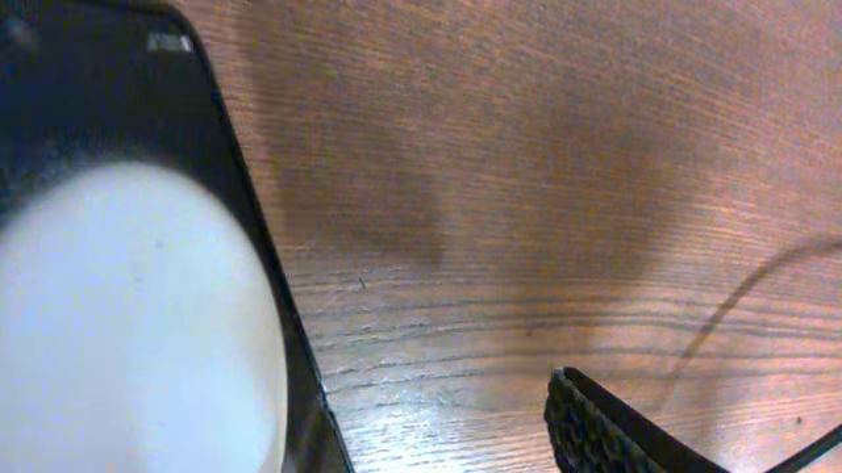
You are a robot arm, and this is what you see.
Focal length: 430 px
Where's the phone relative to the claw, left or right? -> left
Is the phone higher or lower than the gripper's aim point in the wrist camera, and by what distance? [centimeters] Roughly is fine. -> 1 up
